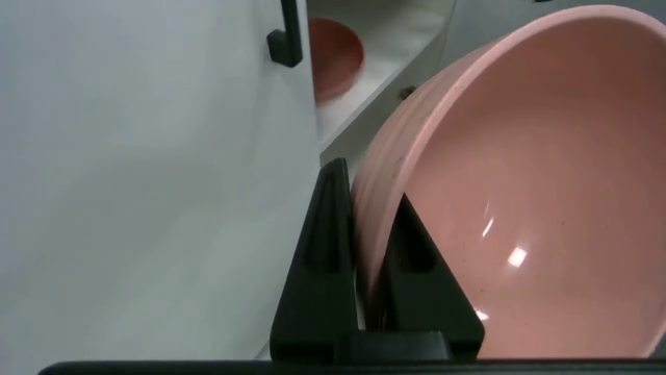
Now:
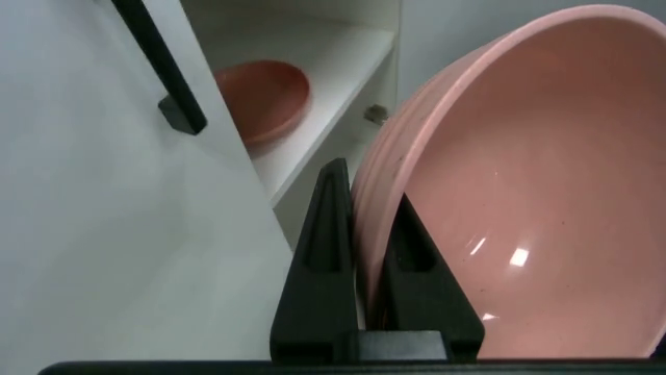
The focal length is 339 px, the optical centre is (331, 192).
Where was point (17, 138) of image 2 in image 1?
[178, 39]
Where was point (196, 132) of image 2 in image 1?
[292, 65]
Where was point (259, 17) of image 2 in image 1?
out of view
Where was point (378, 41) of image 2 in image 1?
[431, 23]
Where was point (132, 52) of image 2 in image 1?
out of view
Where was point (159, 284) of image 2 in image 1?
[231, 196]
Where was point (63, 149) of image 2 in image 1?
[201, 57]
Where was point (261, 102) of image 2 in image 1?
[317, 62]
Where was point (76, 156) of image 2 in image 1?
[207, 66]
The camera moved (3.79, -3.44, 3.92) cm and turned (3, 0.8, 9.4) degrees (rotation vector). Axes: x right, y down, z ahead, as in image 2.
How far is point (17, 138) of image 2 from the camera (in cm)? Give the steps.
In image 1: (178, 39)
Lens distortion: small
Corrected for the turn = (178, 39) rotated by (-3, -0.8, -9.4) degrees = (154, 86)
Parallax in x = 154 − 17 = 137 px
Pixels from centre = 154 − 331 = -177 px
Depth = (focal length × move right − pixels from centre × move ahead) / parallax = (339 × 3.79 − (-177) × 3.92) / 137 = (1284.81 − (-693.84)) / 137 = 1978.65 / 137 = 14.4 cm
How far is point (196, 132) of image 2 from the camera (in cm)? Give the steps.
In image 1: (292, 65)
Lens distortion: small
Corrected for the turn = (292, 65) rotated by (-3, -0.8, -9.4) degrees = (269, 93)
Parallax in x = 269 − 196 = 73 px
Pixels from centre = 269 − 331 = -62 px
Depth = (focal length × move right − pixels from centre × move ahead) / parallax = (339 × 3.79 − (-62) × 3.92) / 73 = (1284.81 − (-243.04)) / 73 = 1527.85 / 73 = 20.9 cm
